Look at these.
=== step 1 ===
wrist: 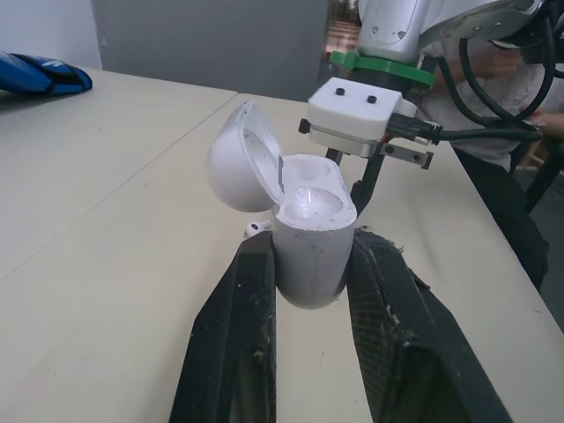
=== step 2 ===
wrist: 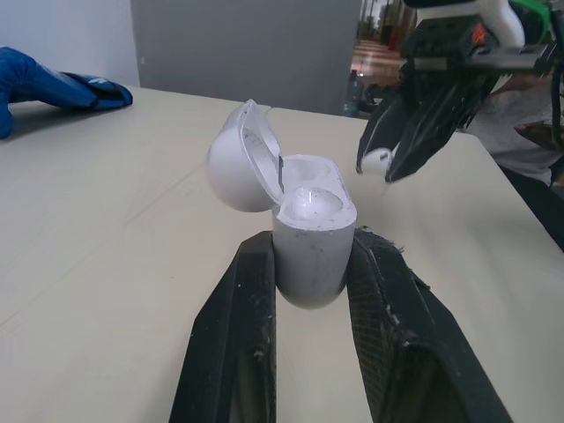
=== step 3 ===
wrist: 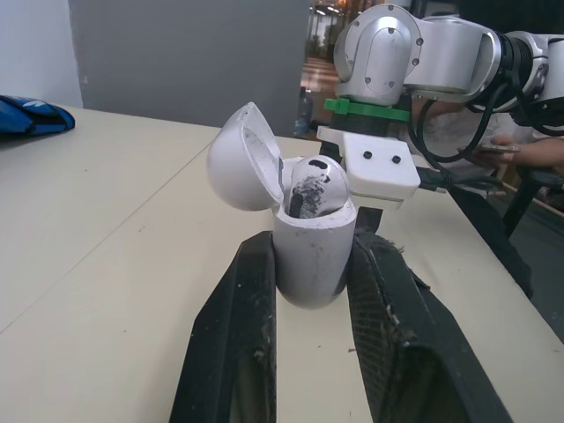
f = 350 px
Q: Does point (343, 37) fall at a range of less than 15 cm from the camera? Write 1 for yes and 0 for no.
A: 0
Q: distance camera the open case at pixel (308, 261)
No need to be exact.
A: 8 cm
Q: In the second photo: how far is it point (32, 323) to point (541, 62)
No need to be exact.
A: 32 cm
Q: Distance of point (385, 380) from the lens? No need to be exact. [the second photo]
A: 6 cm
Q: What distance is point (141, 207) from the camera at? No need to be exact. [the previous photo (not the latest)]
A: 33 cm
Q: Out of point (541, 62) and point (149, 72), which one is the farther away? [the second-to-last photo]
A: Point (149, 72)
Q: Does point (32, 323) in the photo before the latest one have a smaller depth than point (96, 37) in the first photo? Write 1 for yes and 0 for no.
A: 1
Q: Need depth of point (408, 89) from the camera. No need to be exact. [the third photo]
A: 26 cm
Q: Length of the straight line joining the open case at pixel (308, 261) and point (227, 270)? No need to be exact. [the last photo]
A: 2 cm
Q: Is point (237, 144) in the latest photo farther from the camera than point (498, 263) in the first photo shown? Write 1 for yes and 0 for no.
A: 0
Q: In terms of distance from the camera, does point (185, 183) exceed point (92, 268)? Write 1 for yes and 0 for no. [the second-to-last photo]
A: 1
